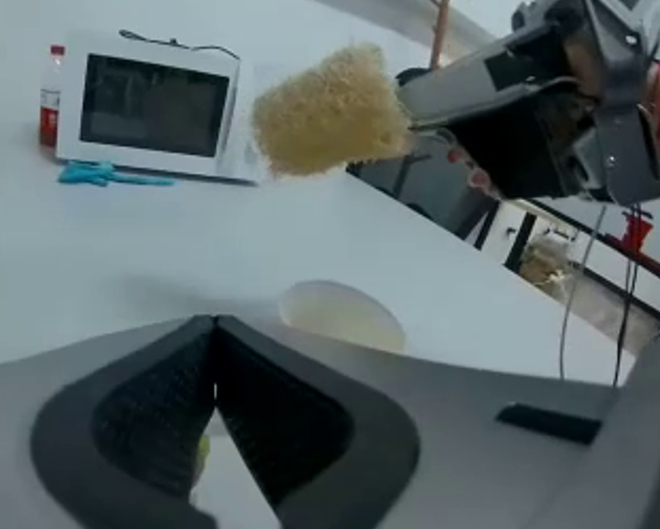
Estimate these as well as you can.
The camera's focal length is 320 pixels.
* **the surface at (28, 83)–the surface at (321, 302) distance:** 104.3 cm
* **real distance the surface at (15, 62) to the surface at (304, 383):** 112.1 cm
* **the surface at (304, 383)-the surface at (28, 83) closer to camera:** The surface at (304, 383)
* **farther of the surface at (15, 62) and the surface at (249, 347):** The surface at (15, 62)
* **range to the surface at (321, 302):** 23.3 cm
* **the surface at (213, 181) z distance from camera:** 61.8 cm
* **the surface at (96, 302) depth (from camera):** 25.1 cm
